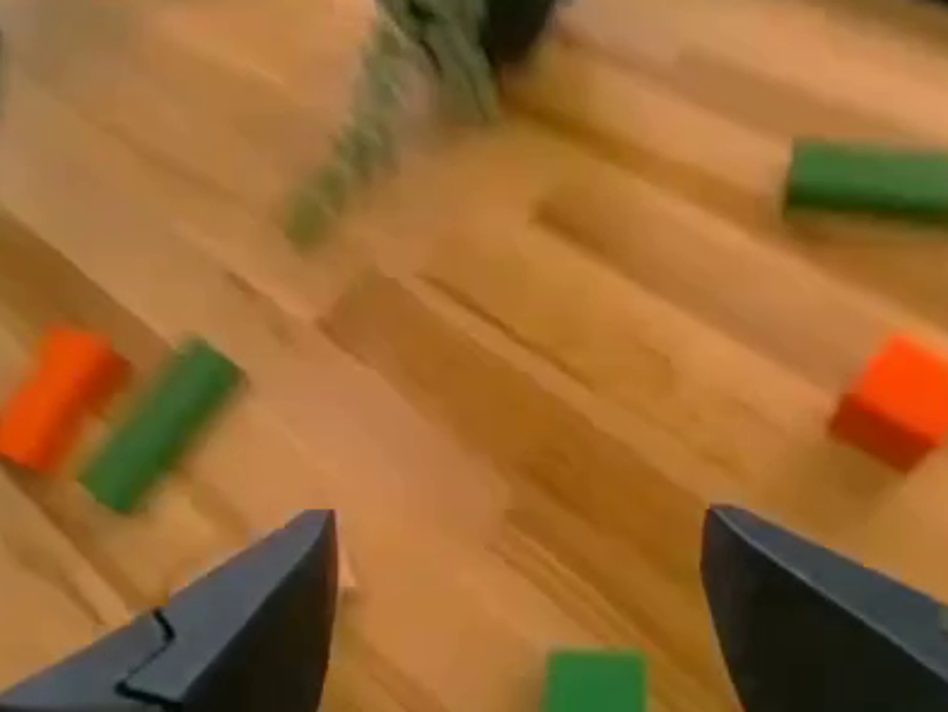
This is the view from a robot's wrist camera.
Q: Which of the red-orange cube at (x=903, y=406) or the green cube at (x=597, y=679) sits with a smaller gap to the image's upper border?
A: The red-orange cube.
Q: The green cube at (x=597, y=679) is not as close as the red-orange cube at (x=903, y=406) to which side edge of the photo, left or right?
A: Right.
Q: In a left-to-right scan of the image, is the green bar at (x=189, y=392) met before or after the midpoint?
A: Before.
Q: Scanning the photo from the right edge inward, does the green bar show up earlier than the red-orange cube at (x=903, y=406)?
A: No.
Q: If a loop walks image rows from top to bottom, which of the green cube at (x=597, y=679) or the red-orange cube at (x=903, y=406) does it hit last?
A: The green cube.
